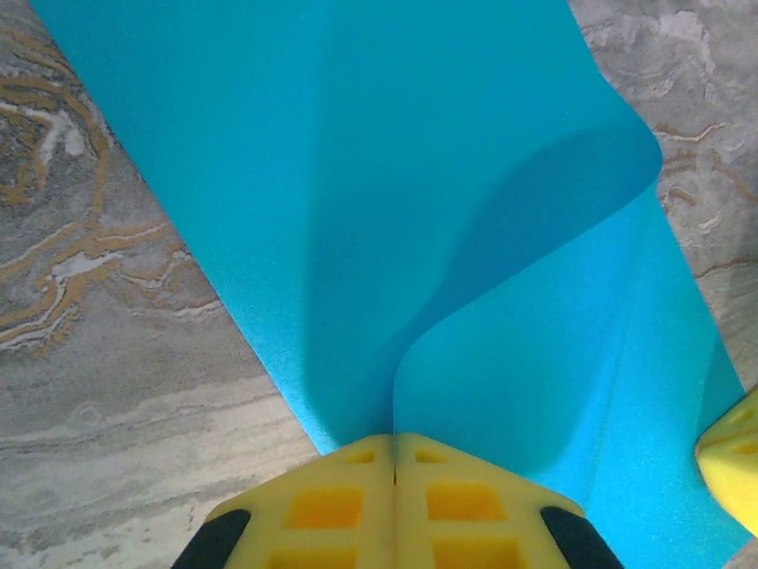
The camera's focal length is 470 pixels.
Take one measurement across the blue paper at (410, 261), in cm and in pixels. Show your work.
Real size ≈ 10.0 cm
Edge pixels: (261, 357), (637, 116)
Size in pixels = √((637 − 261)² + (357 − 116)²) = 447 px
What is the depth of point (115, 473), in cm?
8.6
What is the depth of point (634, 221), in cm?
10.7
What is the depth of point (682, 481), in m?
0.117
